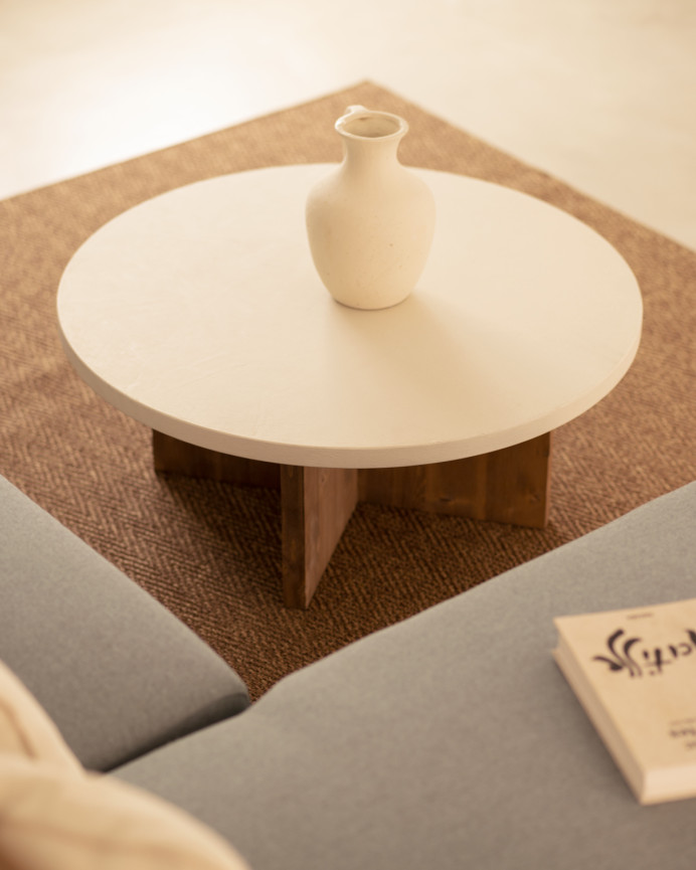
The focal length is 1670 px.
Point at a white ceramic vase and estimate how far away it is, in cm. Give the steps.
Pixel: (370, 216)
Endpoints: (370, 112), (370, 307)
Apparent size = 307 − 112 = 195 px
Real size ≈ 27.1 cm
Depth = focal length × real size ÷ apparent size = 1670 × 27.1 ÷ 195 = 232.1 cm
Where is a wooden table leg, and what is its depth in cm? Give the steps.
Pixel: (397, 486)
Endpoints: (156, 468), (548, 486)
Apparent size = √((548 − 156)² + (486 − 468)²) = 392 px
Real size ≈ 60.7 cm
Depth = focal length × real size ÷ apparent size = 1670 × 60.7 ÷ 392 = 258.6 cm
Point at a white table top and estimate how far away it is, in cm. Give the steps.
Pixel: (331, 366)
Endpoints: (61, 318), (637, 334)
Apparent size = √((637 − 61)² + (334 − 318)²) = 576 px
Real size ≈ 81.3 cm
Depth = focal length × real size ÷ apparent size = 1670 × 81.3 ÷ 576 = 235.7 cm
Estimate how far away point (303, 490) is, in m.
2.34
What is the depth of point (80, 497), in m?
2.69
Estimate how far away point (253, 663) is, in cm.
238.9
